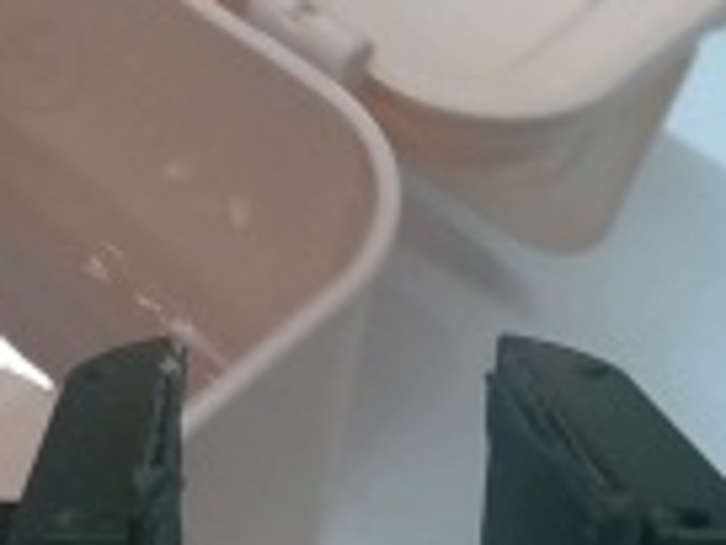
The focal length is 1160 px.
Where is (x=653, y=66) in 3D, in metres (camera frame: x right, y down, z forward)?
(0.048, -0.034, 0.203)

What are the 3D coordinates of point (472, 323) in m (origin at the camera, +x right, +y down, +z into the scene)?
(0.027, 0.014, 0.303)

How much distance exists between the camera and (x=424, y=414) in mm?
287

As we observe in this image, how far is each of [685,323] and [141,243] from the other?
0.144m

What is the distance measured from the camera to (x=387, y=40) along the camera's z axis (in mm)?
226

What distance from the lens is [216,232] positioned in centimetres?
22.6

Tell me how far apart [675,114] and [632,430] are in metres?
0.281

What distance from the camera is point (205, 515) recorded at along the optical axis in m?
0.171

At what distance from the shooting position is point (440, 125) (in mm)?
184

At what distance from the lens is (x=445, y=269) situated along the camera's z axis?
1.024 ft

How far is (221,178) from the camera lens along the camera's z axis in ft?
0.694

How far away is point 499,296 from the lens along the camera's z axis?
1.014 ft

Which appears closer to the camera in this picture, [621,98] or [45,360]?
[621,98]

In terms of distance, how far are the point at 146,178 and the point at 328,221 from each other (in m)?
0.059

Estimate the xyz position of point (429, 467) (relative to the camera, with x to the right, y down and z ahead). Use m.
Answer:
(0.015, 0.047, 0.279)

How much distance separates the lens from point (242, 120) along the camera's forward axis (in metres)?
0.193

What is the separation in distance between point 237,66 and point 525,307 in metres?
0.143

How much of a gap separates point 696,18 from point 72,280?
16.3 cm
